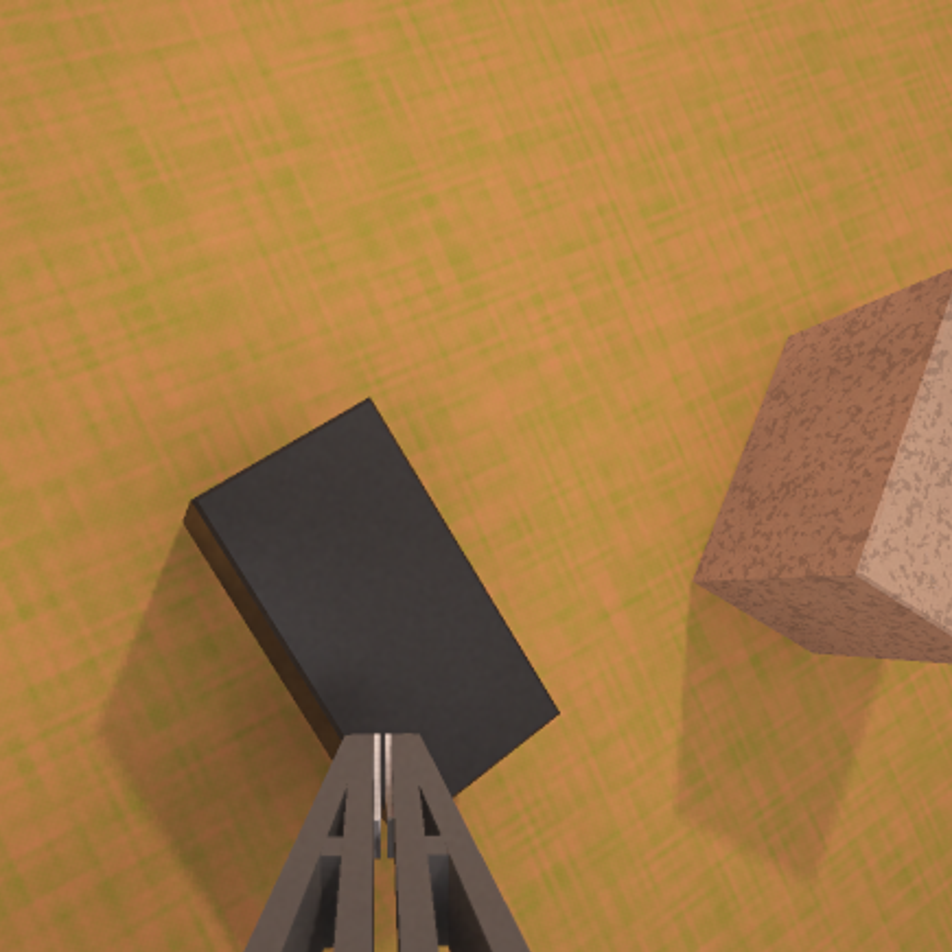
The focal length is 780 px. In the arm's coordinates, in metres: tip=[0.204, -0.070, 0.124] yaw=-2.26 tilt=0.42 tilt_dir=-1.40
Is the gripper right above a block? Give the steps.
Block: pixel (368, 600)
Going straight down, the gripper lands at: (281, 686)
Offset right in the picture ≈ 0.010 m
Offset up in the picture ≈ 0.021 m
Picture right, in the arm's axes = (cos(yaw), sin(yaw)) = (cos(-2.26), sin(-2.26)) = (-0.636, -0.772)
Picture up, in the arm's axes = (-sin(yaw), cos(yaw)) = (0.772, -0.636)
Move = offset right · picture right + offset up · picture up = 0.010 · (-0.636, -0.772) + 0.021 · (0.772, -0.636) = (0.010, -0.021) m
Goal = tip + move = (0.204, -0.070) + (0.010, -0.021) = (0.214, -0.091) m
Length of the move = √(0.010² + (-0.021)²) = 0.023 m
Lined up (within 0.02 m)? 0.023 ≥ 0.02, so no
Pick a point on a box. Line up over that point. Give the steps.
Box: pixel (900, 478)
Going straight down, the gripper lands at: (281, 686)
Offset right in the picture ≈ 0.137 m
Offset up in the picture ≈ 0.048 m
Picture right, in the arm's axes = (cos(yaw), sin(yaw)) = (cos(-2.26), sin(-2.26)) = (-0.636, -0.772)
Picture up, in the arm's axes = (-sin(yaw), cos(yaw)) = (0.772, -0.636)
Move = offset right · picture right + offset up · picture up = 0.137 · (-0.636, -0.772) + 0.048 · (0.772, -0.636) = (-0.050, -0.136) m
Goal = tip + move = (0.204, -0.070) + (-0.050, -0.136) = (0.154, -0.206) m
Length of the move = √((-0.050)² + (-0.136)²) = 0.145 m
Lined up before the move (within 0.02 m)? 0.145 ≥ 0.02, so no
